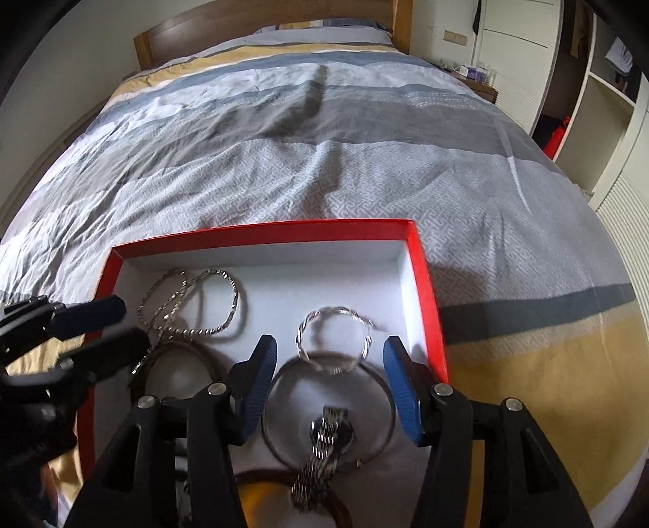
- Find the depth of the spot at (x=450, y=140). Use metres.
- 0.235 metres or so.
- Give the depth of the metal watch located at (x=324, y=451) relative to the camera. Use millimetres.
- It's about 101 millimetres away.
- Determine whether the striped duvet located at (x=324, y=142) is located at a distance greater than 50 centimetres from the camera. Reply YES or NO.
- NO
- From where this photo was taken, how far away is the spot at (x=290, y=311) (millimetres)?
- 141 millimetres or so.
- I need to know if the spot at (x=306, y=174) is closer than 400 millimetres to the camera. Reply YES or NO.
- YES
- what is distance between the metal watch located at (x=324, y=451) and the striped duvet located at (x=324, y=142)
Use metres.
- 0.254 metres
